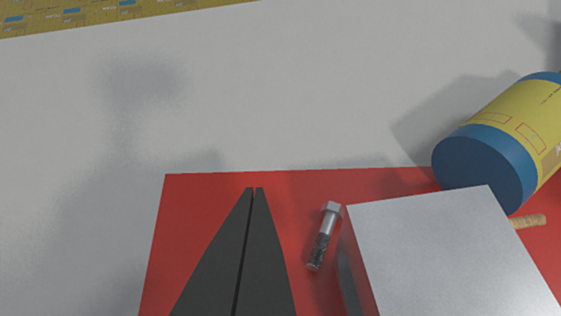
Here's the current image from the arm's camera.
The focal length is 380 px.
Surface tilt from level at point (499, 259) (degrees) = 0
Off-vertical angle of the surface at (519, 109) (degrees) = 76
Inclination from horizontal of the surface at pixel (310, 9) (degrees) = 0
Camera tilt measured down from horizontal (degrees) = 52
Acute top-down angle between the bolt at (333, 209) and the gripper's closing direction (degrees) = 68
